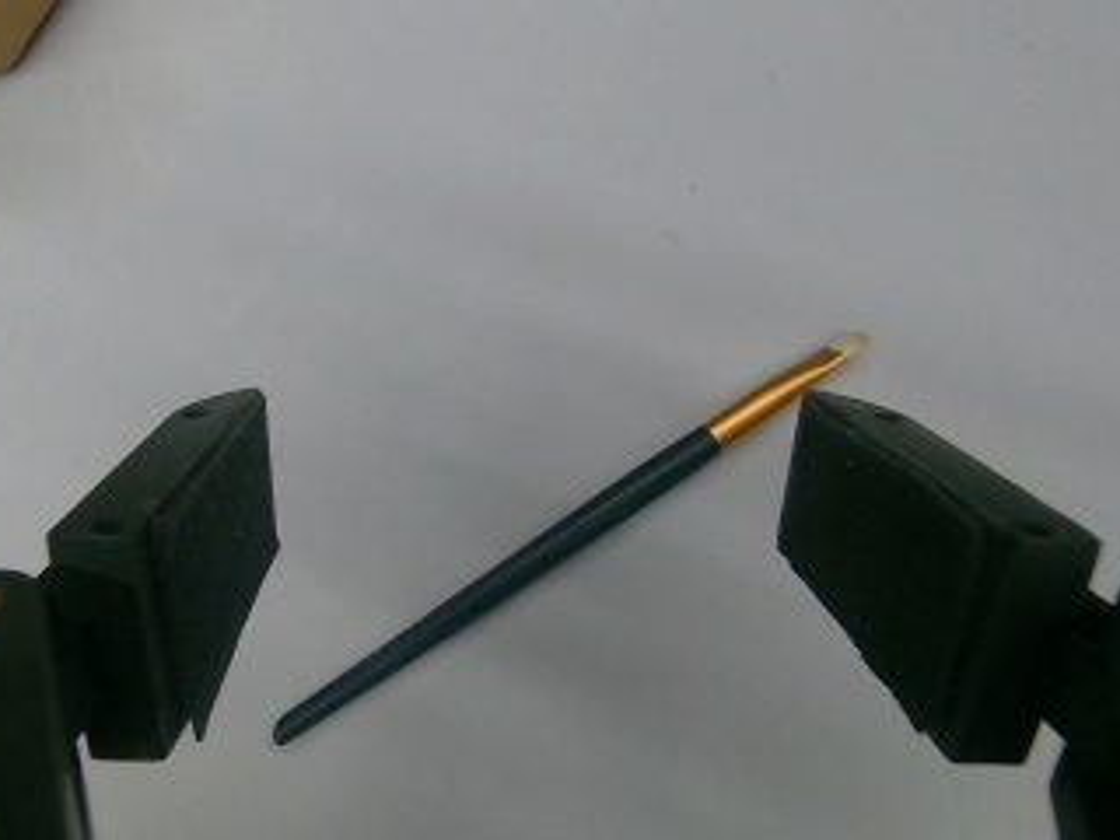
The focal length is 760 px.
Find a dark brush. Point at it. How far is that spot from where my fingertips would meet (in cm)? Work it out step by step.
Where the fingertips would meet: at (527, 464), depth ≈ 11.2 cm
Dark brush: at (568, 533), depth ≈ 15.9 cm
Ahead = object depth - fingertip depth = 15.9 - 11.2 = 4.7 cm
Right of the fingertips ≈ 1.2 cm
Down from the fingertips ≈ 1.7 cm
Straight-line distance = √(ahead² + right² + down²) = √(4.7² + 1.2² + 1.7²) = 5.1 cm
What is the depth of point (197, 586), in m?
0.07
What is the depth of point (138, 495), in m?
0.07
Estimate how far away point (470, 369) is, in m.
0.18
